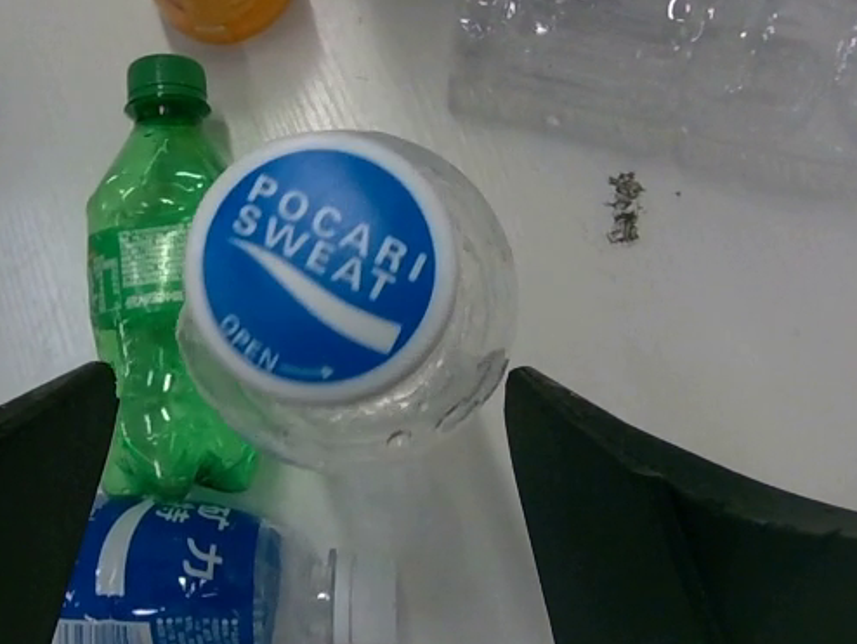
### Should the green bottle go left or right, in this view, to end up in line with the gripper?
right

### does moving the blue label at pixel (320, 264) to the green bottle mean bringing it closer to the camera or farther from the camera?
farther

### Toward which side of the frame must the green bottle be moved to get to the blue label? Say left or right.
right

